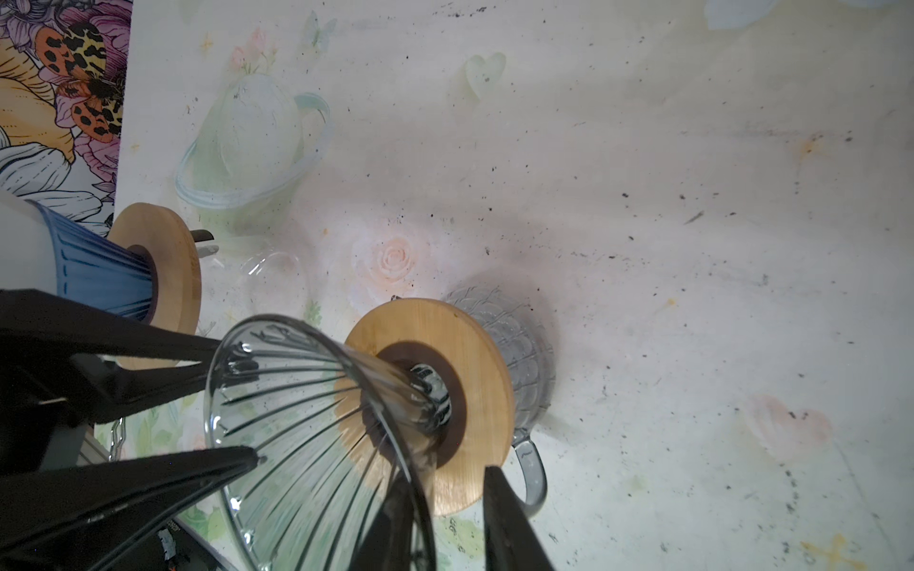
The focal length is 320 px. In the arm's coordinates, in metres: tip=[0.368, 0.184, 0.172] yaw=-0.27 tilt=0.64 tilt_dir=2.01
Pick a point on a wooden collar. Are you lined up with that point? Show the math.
Wooden collar: pixel (475, 356)
Where the gripper would land if lowered vertically: (495, 425)
Error right in the image: about -0.010 m
Error up in the image: about 0.028 m
Image right, in the arm's axes = (cos(yaw), sin(yaw)) = (cos(-0.27), sin(-0.27)) = (0.964, -0.267)
Image up, in the arm's axes = (-sin(yaw), cos(yaw)) = (0.267, 0.964)
Move = error right * image right + error up * image up = -0.010 * (0.964, -0.267) + 0.028 * (0.267, 0.964) = (-0.002, 0.030) m
Goal = tip + move = (0.368, 0.184) + (-0.002, 0.030) = (0.366, 0.214) m
Length of the move = sqrt((-0.002)^2 + 0.030^2) = 0.030 m
Lined up (within 0.02 m)? 0.030 >= 0.02, so no
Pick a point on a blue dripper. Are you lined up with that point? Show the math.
Blue dripper: pixel (99, 267)
Where the gripper would land if lowered vertically: (495, 425)
Error right in the image: about -0.240 m
Error up in the image: about 0.074 m
Image right, in the arm's axes = (cos(yaw), sin(yaw)) = (cos(-0.27), sin(-0.27)) = (0.964, -0.267)
Image up, in the arm's axes = (-sin(yaw), cos(yaw)) = (0.267, 0.964)
Move = error right * image right + error up * image up = -0.240 * (0.964, -0.267) + 0.074 * (0.267, 0.964) = (-0.212, 0.135) m
Goal = tip + move = (0.368, 0.184) + (-0.212, 0.135) = (0.156, 0.319) m
Length of the move = sqrt((-0.212)^2 + 0.135^2) = 0.251 m
Lined up (within 0.02 m)? 0.251 >= 0.02, so no
